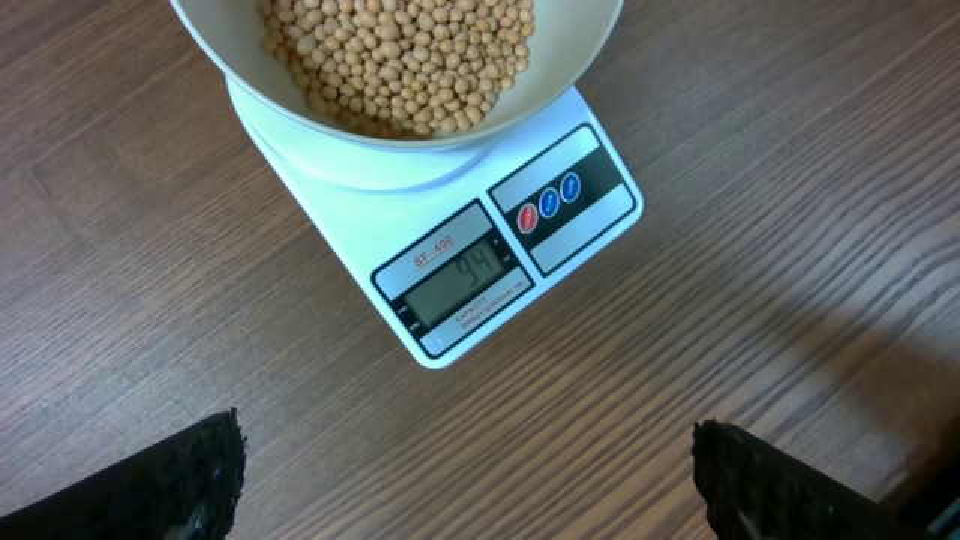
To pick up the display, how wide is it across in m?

Roughly 0.019 metres

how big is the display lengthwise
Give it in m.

Roughly 0.051 metres

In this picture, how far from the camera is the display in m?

Roughly 0.253 metres

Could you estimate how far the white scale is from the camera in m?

Roughly 0.248 metres

